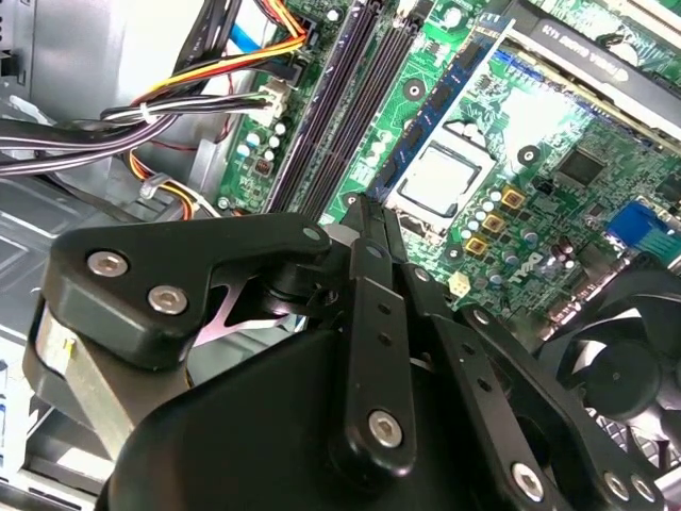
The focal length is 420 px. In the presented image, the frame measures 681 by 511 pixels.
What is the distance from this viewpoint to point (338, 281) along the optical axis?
0.112 metres

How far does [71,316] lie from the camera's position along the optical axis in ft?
0.229

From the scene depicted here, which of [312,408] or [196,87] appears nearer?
[312,408]

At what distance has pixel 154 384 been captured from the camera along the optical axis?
0.229ft

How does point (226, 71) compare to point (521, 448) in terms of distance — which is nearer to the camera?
point (521, 448)

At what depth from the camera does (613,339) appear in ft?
0.686

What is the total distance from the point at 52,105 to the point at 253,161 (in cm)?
14.6

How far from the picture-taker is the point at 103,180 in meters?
0.231

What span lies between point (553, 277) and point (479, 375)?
219mm

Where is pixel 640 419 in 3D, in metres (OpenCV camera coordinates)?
(0.126, 0.070, 0.175)

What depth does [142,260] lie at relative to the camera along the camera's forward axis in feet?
0.255

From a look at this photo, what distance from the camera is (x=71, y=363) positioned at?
7.3cm

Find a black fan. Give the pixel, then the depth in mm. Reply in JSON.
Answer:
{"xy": [628, 374], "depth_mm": 183}

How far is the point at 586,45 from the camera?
0.485 feet

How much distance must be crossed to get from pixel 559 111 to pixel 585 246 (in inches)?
3.46

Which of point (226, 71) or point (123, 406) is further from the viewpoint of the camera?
point (226, 71)

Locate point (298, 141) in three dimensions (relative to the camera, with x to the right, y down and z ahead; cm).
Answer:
(-2.3, -6.3, 23.7)

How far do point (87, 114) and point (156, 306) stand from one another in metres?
0.268
